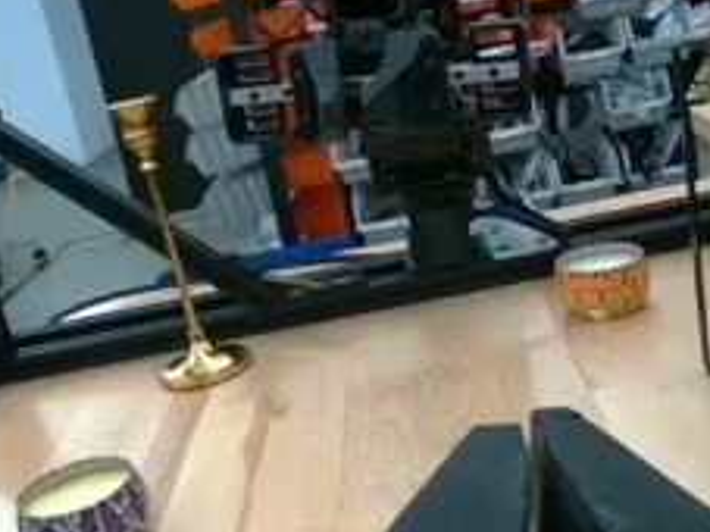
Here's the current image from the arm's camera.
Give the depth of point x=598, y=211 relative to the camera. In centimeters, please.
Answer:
77.4cm
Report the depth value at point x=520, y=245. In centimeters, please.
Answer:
74.4cm
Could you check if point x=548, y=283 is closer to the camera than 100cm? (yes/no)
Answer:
yes
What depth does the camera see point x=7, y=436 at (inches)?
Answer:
24.7in
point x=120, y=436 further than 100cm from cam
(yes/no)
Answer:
no
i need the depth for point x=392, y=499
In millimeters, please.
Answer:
459mm
